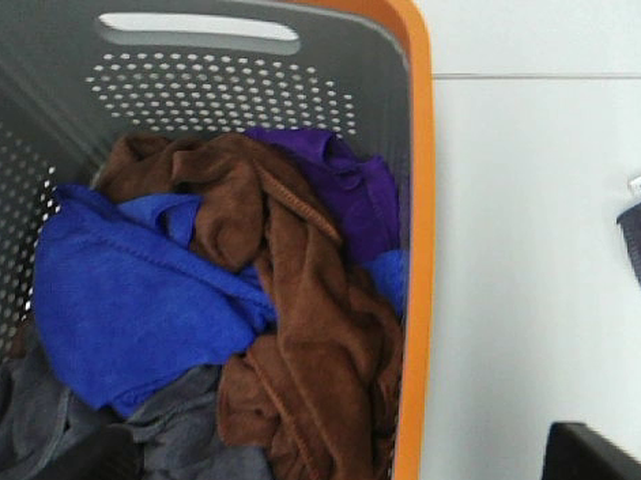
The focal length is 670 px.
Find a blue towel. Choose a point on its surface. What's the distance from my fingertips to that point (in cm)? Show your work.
Where the fingertips would meet: at (337, 473), depth ≈ 12.1 cm
Blue towel: at (132, 312), depth ≈ 40.7 cm
Forward = object depth − fingertip depth = 40.7 − 12.1 = 28.6 cm
Right of the fingertips ≈ -12.4 cm
Down from the fingertips ≈ -2.3 cm
Total distance = √(forward² + right² + down²) = √(28.6² + (-12.4)² + (-2.3)²) = 31.3 cm
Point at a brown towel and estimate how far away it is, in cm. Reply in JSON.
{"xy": [310, 393], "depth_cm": 37.7}
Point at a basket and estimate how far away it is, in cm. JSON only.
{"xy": [23, 89], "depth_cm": 40.6}
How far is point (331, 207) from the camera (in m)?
0.458
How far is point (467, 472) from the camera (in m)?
0.438
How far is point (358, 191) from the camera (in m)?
0.473
